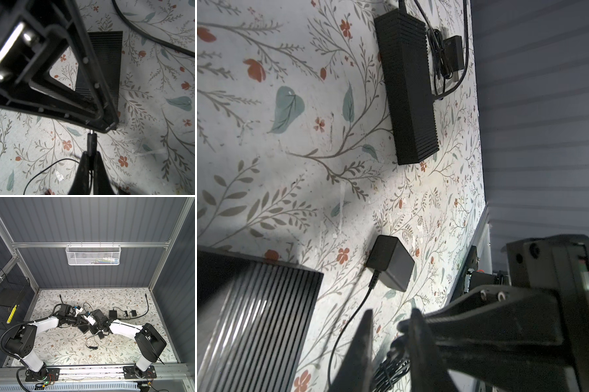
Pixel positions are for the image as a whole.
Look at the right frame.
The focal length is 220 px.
Which way and how far, horizontally and vertically, to line the fingers up with the longer ribbed black box near (407, 85) in m? Answer in a sentence.
It needs 0.020 metres to the right and 0.081 metres up.

my fingertips and the small cube adapter near (392, 268): how far apart in m? Answer in a sentence.
It's 0.116 metres.

What's the remaining forward stroke to the longer ribbed black box near (407, 85) in m? Tell me briefly.
Estimated 0.189 metres.

